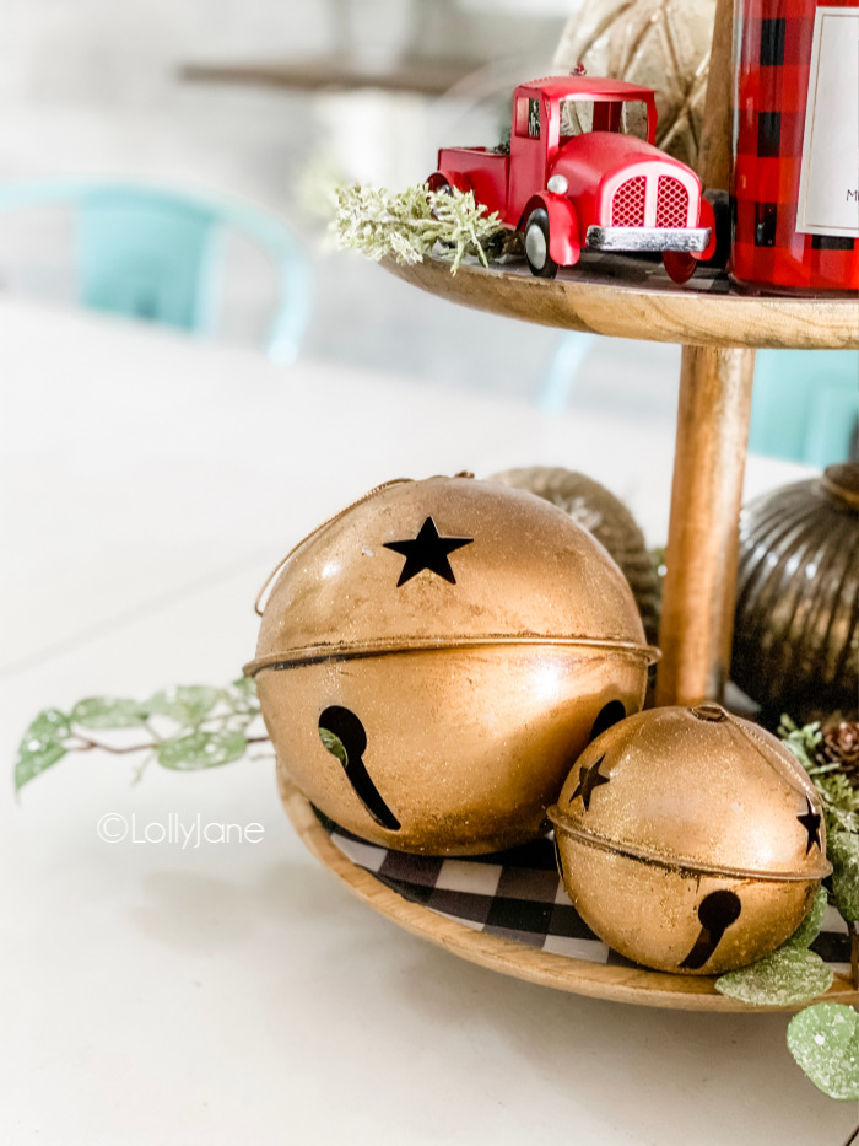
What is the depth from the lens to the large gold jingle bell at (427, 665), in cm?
43.8
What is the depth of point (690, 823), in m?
0.391
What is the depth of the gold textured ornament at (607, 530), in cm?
60.6
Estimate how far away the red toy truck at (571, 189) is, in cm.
41.1
